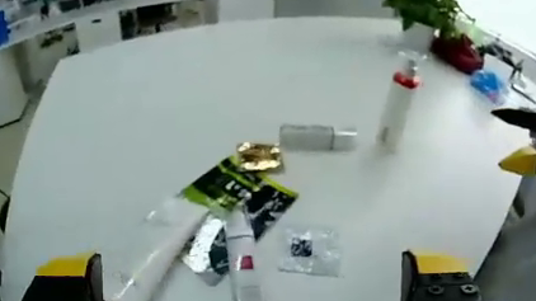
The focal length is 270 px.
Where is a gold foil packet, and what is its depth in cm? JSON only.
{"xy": [259, 158], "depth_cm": 38.6}
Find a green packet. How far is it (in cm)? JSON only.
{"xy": [225, 187], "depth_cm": 33.9}
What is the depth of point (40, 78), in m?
2.336
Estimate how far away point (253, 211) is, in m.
0.309
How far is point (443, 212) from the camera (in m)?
0.293
